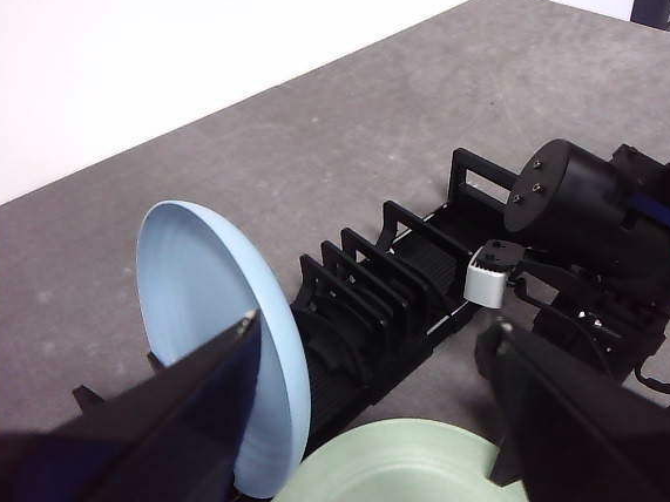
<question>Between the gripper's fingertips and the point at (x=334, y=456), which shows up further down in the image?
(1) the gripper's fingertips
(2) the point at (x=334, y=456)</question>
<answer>2</answer>
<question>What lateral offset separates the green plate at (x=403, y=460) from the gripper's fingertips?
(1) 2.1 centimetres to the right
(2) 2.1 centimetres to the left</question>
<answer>1</answer>
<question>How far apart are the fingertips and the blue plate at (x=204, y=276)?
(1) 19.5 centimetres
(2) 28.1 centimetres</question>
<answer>2</answer>
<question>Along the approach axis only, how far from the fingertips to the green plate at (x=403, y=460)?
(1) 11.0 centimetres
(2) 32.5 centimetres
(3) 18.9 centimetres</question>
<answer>3</answer>
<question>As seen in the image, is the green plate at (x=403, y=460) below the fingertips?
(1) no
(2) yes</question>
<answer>2</answer>
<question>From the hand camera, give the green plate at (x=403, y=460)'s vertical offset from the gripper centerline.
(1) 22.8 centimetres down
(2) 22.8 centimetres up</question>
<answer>1</answer>
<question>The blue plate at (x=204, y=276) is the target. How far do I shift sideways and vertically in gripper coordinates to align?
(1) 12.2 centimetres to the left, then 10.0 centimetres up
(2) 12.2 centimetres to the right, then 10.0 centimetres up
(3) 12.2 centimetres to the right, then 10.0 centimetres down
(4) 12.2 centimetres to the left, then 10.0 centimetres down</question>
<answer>4</answer>
